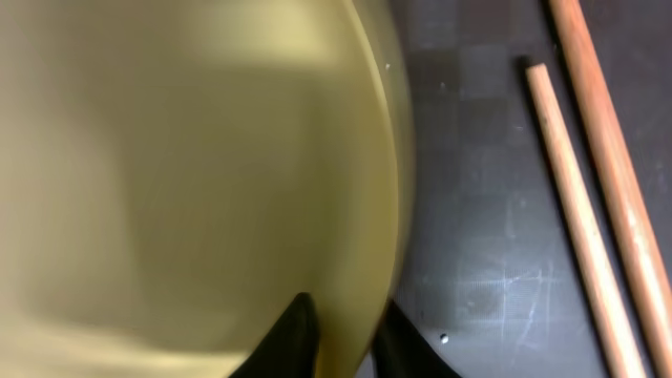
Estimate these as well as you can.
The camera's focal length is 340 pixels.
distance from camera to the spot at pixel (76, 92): 10 centimetres
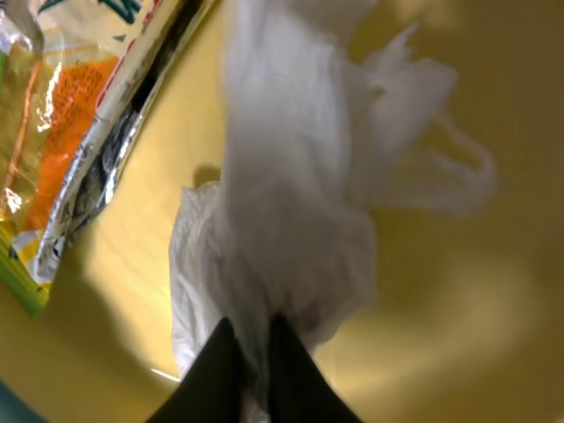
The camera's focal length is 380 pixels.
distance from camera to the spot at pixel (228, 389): 7 centimetres
